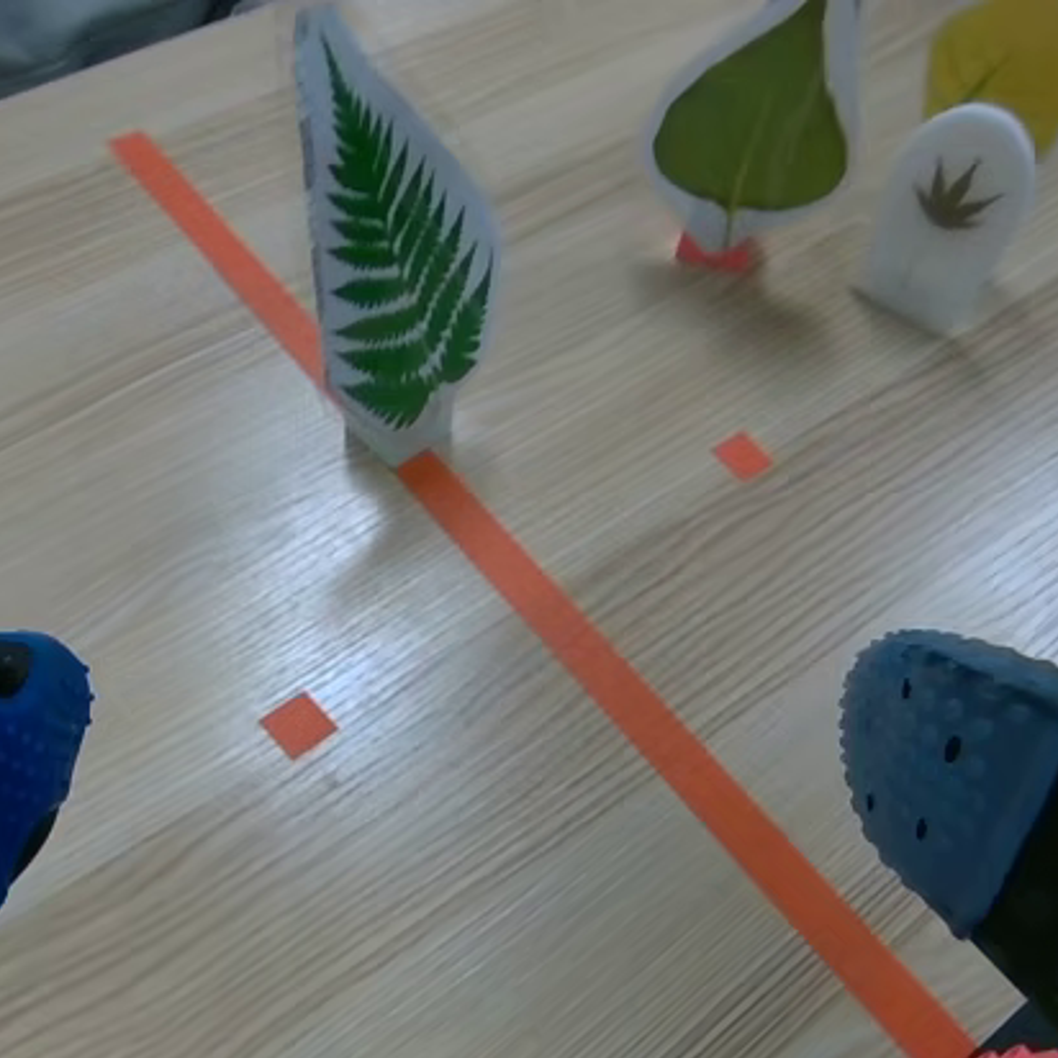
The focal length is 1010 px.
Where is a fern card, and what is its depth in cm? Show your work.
Location: (404, 229)
Endpoints: (311, 239), (495, 223)
Apparent size = √((495 − 311)² + (239 − 223)²) = 185 px
Actual size ≈ 6.2 cm
Depth = focal length × actual size / apparent size = 1010 × 6.2 / 185 = 33.8 cm
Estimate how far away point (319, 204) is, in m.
0.307
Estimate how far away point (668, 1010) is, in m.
0.312
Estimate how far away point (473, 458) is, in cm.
41.1
